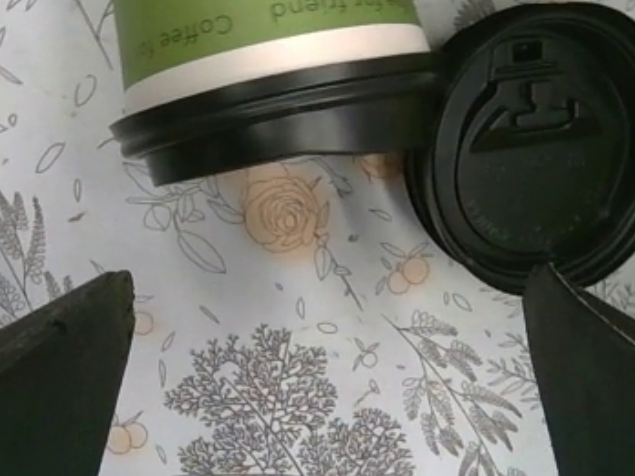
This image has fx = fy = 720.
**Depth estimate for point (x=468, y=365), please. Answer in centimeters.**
About 27.0 cm.

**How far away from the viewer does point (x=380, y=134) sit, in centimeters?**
About 16.4 cm.

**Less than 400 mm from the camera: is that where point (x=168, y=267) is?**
Yes.

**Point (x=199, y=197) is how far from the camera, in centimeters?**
About 24.4 cm.

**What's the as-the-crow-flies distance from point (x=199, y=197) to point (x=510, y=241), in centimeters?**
About 10.5 cm.

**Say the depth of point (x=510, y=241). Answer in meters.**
About 0.235 m.

